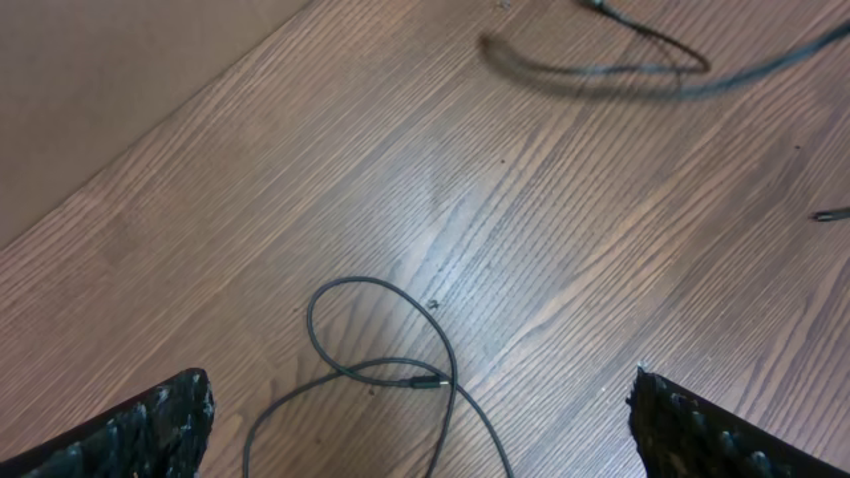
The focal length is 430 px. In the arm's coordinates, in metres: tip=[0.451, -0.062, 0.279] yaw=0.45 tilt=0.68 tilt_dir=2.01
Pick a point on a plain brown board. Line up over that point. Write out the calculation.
Plain brown board: pixel (108, 60)
Where the gripper would land: (421, 350)
Error right in the image: about -0.250 m
Error up in the image: about 0.220 m
Image right, in the arm's axes = (cos(yaw), sin(yaw)) = (cos(0.45), sin(0.45)) = (0.900, 0.435)
Image up, in the arm's axes = (-sin(yaw), cos(yaw)) = (-0.435, 0.900)
Move = error right * image right + error up * image up = -0.250 * (0.900, 0.435) + 0.220 * (-0.435, 0.900) = (-0.321, 0.089) m
Goal = tip + move = (0.451, -0.062) + (-0.321, 0.089) = (0.130, 0.027) m
Distance to move = sqrt((-0.321)^2 + 0.089^2) = 0.333 m
Lined up to begin with (within 0.02 m)? 0.333 >= 0.02, so no
